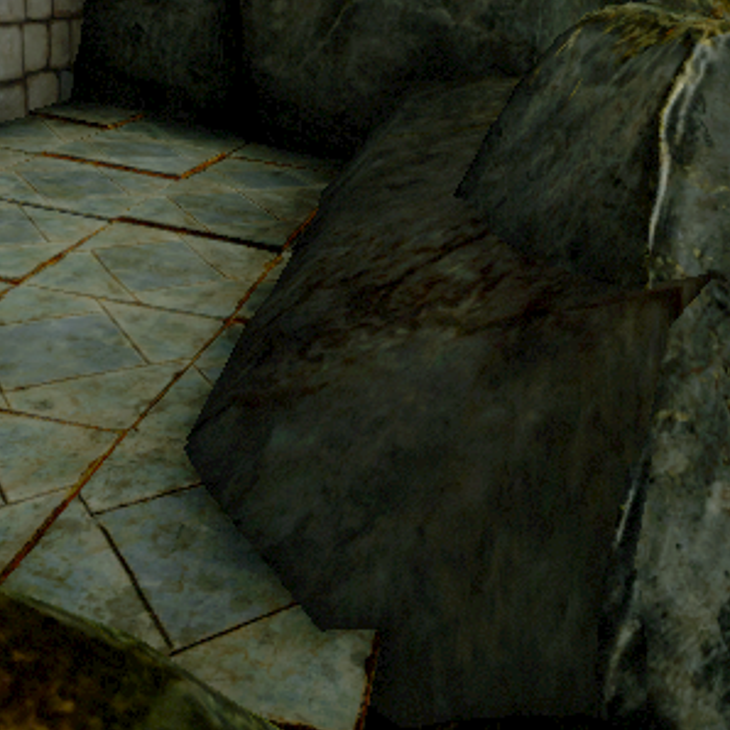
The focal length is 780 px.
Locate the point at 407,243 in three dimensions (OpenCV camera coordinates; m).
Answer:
(0.15, -0.42, 2.69)

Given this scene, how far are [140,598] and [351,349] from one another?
2.77ft

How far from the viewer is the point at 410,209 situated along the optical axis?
3.03 metres

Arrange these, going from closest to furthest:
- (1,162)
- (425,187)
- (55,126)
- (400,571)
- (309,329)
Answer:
(400,571) < (309,329) < (425,187) < (1,162) < (55,126)

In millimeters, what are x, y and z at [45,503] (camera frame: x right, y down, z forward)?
(-756, 327, 1899)

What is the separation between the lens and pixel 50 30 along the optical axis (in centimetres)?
524

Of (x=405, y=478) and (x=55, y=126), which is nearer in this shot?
(x=405, y=478)

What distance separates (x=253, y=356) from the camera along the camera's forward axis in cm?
240

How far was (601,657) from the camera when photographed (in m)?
1.74

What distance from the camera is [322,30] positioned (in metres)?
4.98

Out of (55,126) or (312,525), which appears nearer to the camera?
(312,525)

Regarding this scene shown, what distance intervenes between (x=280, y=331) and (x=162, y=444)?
1.68 ft

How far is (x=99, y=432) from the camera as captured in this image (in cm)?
218

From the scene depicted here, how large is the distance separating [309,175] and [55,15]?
209 centimetres

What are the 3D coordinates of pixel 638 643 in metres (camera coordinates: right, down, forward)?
(0.61, 0.61, 1.72)

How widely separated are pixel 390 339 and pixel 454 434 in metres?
0.42

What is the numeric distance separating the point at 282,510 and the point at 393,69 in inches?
154

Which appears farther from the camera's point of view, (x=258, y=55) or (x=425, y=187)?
(x=258, y=55)

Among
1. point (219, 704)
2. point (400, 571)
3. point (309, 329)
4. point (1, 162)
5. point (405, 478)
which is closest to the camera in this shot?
point (219, 704)

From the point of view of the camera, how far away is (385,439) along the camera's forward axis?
6.11 feet

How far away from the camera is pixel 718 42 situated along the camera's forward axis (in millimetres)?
1984

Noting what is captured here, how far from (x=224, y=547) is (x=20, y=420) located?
2.57ft

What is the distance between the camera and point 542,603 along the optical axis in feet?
5.65
